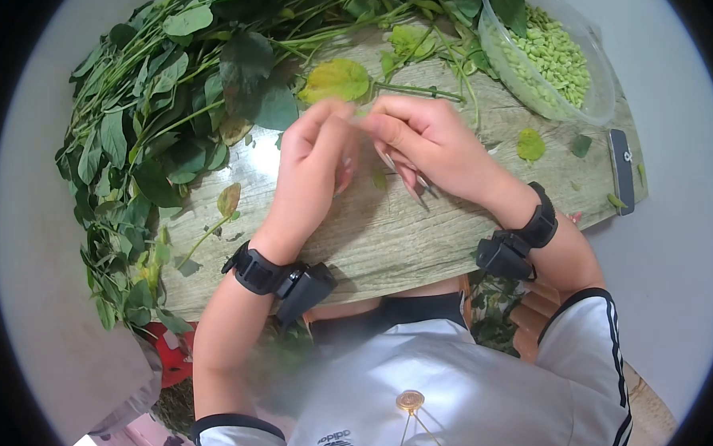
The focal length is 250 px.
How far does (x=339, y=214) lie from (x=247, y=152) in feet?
0.424

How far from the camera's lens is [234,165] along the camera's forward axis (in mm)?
254

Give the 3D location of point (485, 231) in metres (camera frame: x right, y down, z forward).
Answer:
(0.143, 0.010, 0.244)

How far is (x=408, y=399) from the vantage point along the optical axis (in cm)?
21.1

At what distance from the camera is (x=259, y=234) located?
19.8 centimetres

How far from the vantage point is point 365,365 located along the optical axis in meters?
0.278

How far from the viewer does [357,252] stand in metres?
0.254

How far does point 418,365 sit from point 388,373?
0.125 feet

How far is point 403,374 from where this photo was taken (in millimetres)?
250

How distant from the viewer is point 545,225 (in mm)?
182

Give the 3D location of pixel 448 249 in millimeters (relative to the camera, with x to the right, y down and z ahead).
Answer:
(98, 29, 247)

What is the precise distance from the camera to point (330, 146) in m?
0.163

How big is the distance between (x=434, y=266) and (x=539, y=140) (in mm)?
206

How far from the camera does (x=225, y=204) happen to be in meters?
0.257

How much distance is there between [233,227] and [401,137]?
0.208 meters

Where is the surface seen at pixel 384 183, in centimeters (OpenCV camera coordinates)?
(2.8, -4.0, 24.7)
